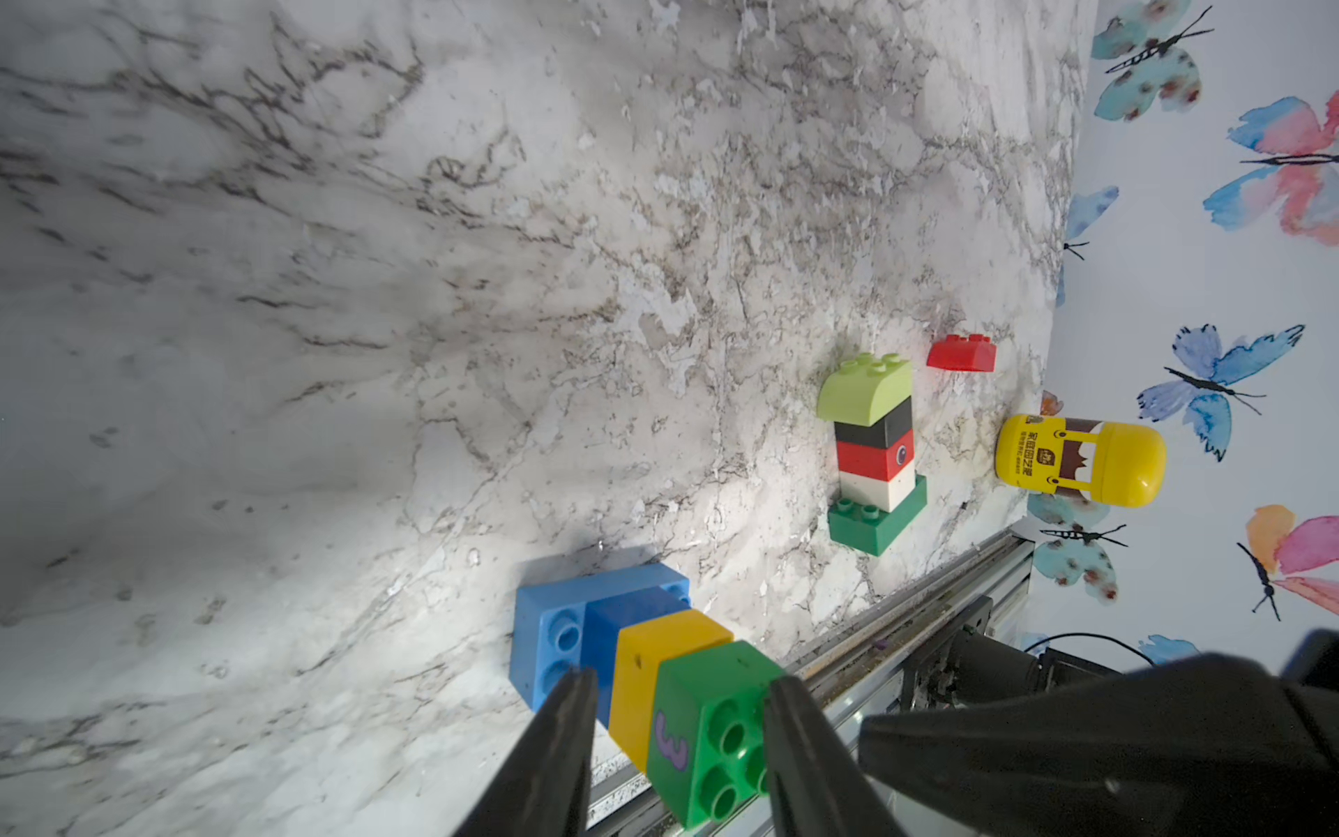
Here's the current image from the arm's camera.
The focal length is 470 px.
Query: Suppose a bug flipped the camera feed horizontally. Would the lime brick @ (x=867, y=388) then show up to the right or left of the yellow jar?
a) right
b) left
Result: a) right
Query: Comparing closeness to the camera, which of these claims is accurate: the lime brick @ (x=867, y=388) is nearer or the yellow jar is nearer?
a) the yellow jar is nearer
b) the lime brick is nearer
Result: b) the lime brick is nearer
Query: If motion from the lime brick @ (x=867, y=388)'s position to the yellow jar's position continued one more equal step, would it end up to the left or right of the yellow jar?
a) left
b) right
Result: b) right
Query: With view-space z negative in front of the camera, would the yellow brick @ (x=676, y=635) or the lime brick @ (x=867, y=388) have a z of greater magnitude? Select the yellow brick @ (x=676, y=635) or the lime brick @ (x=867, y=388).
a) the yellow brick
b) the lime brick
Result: b) the lime brick
